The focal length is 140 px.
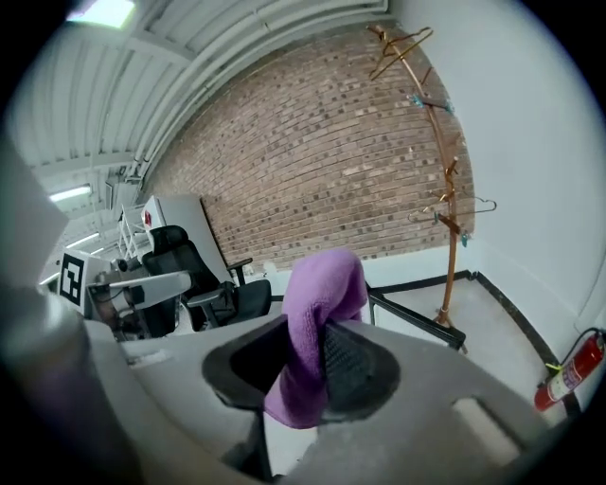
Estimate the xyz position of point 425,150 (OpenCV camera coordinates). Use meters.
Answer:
(0.868, -0.676, 0.732)

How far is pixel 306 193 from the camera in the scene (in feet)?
3.645

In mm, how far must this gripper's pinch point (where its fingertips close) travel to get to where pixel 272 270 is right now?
1441

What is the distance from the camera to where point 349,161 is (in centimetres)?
93.3

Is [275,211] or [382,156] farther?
[275,211]

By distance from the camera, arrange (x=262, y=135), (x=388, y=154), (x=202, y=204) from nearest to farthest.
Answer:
1. (x=388, y=154)
2. (x=262, y=135)
3. (x=202, y=204)

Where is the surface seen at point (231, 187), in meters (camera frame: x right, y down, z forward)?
(-0.725, -0.571, 1.282)

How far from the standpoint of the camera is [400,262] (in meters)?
1.068

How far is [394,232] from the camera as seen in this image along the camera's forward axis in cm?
101.5

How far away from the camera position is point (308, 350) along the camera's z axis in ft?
0.276

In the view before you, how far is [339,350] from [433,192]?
4.188 ft

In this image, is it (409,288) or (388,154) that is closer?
(388,154)

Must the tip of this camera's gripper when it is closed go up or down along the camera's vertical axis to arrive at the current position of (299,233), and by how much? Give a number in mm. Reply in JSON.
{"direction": "up", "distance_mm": 149}

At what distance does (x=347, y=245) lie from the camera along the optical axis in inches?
45.91

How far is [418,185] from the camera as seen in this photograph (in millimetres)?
842

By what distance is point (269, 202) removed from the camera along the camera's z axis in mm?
1229

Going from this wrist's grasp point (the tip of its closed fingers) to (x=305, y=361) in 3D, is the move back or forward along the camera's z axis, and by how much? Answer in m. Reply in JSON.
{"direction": "back", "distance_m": 0.023}

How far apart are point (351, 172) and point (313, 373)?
1.126 meters

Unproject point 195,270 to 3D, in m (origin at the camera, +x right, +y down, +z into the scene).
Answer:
(-0.815, 0.195, 0.915)

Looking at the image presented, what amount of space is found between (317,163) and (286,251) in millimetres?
816

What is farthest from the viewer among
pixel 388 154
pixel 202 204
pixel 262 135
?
pixel 202 204

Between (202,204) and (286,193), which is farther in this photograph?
(202,204)

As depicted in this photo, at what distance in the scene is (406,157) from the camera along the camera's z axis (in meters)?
0.801

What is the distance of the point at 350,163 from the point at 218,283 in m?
1.403

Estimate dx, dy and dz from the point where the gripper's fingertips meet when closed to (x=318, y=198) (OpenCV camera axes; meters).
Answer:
(0.119, -0.417, 0.993)

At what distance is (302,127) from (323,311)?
1.264m

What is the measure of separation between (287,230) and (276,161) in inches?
23.68
